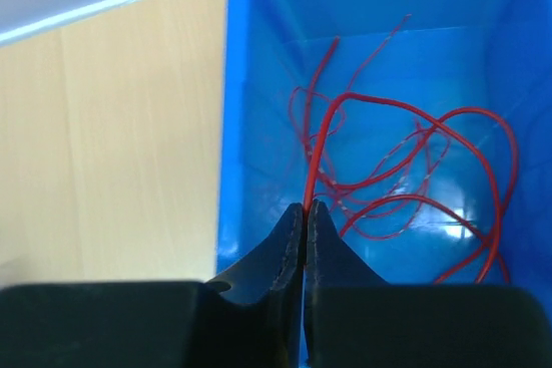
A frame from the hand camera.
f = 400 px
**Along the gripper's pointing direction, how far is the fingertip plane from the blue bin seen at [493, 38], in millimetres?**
129

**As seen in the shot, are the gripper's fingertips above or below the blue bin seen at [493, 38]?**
Below

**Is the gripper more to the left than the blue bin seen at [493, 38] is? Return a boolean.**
True

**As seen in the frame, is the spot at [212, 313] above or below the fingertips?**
Below

